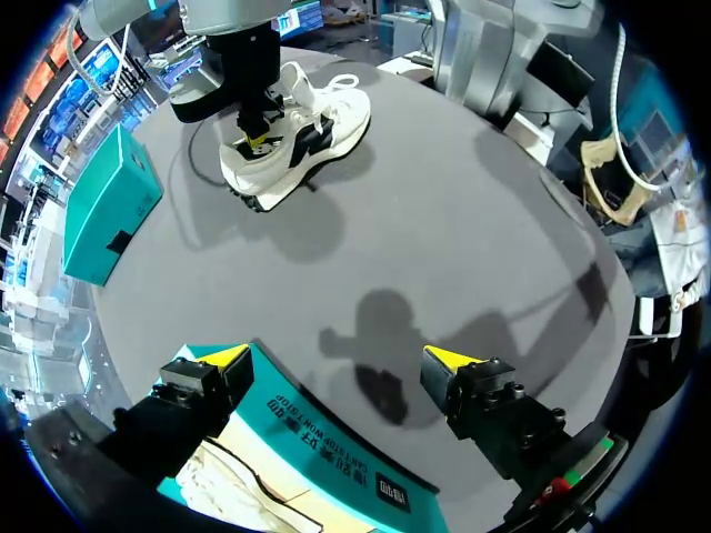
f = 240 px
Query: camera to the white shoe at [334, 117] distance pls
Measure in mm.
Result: 317 mm
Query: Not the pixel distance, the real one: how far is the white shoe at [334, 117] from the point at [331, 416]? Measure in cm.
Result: 43.6 cm
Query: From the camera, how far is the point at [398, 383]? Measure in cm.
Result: 27.0 cm
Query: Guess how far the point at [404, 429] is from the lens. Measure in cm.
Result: 25.1 cm
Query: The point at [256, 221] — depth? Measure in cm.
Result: 34.7 cm
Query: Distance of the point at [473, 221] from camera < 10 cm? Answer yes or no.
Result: no
